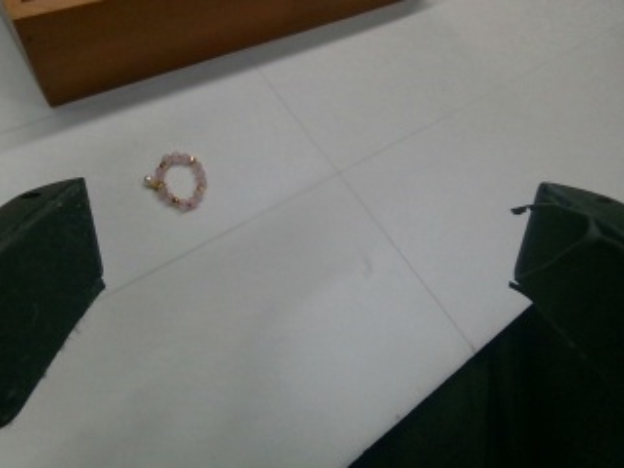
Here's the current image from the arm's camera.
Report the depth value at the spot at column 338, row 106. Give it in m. 0.239 meters
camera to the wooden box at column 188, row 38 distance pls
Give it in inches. 8.2 inches
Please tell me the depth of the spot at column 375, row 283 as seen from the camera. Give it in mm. 199 millimeters
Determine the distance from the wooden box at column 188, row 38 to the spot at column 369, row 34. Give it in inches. 4.8 inches
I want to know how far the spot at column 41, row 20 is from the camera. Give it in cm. 15.5 centimeters
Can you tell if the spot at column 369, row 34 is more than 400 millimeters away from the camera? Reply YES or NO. NO
